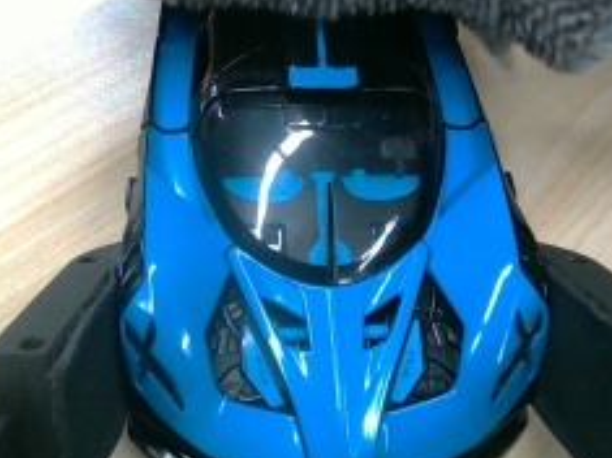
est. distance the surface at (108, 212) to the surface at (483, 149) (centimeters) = 7.6
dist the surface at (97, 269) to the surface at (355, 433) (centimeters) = 4.2
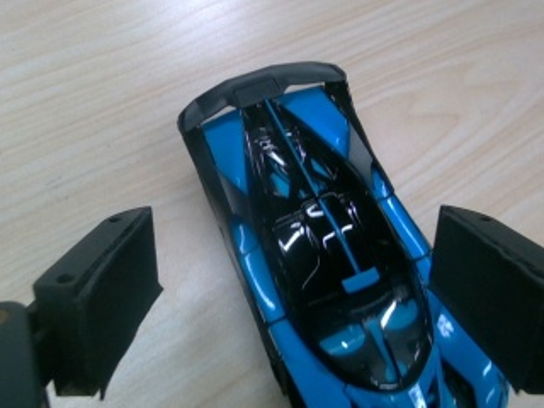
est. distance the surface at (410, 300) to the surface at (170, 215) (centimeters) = 9.7
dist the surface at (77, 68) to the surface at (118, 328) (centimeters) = 16.3
